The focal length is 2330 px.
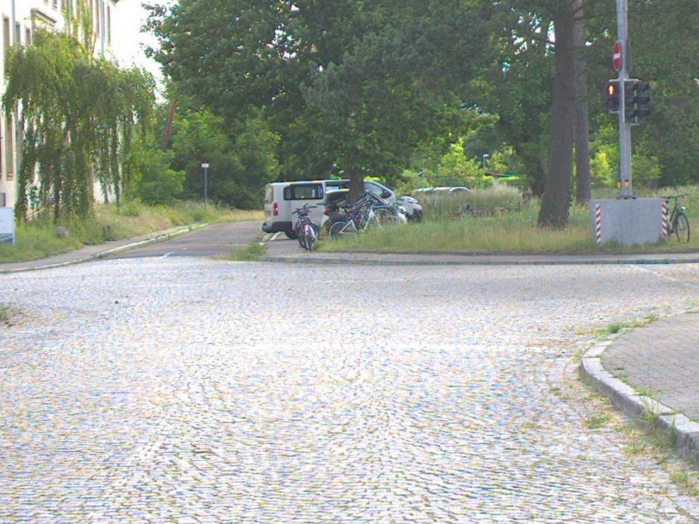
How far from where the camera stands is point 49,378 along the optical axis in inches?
772

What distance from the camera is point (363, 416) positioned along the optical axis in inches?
622

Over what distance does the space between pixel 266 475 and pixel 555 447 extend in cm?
203

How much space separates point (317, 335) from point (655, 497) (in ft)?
40.4

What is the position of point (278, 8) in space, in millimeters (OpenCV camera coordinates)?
(-1991, -7027, 65076)

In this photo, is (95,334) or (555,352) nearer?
(555,352)

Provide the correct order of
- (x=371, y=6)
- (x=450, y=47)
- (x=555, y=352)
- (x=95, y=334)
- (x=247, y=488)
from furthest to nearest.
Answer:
1. (x=371, y=6)
2. (x=450, y=47)
3. (x=95, y=334)
4. (x=555, y=352)
5. (x=247, y=488)

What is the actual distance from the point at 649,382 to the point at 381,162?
49632 millimetres

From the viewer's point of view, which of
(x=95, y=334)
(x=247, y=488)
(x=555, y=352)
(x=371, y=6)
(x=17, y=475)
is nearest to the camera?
(x=247, y=488)

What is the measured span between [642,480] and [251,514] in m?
2.49

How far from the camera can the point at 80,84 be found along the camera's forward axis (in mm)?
77054

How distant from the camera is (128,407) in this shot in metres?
16.6

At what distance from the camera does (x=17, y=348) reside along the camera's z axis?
77.7 feet

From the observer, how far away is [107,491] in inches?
478

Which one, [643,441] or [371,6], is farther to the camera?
[371,6]

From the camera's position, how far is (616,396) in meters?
16.8

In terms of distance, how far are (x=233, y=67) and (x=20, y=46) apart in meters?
14.2

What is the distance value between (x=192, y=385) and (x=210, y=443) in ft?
13.8

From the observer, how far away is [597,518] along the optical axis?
35.2ft

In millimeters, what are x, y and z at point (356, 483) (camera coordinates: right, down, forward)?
(38, 1143, 12131)

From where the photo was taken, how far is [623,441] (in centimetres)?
1424

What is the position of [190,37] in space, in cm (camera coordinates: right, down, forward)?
(-451, -632, 6614)

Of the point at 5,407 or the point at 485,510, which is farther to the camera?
the point at 5,407
